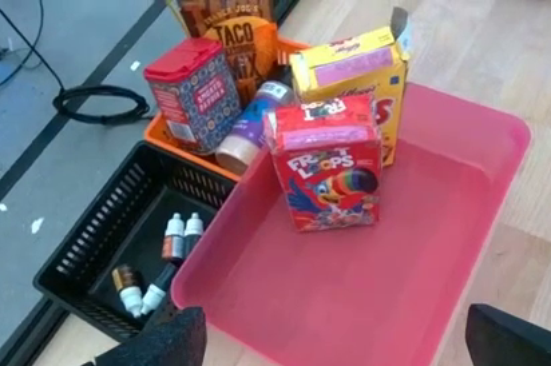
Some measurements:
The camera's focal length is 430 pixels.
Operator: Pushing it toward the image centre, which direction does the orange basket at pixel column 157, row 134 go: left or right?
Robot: Right
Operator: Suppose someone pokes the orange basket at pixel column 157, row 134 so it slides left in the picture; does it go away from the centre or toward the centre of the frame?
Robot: Away from the centre
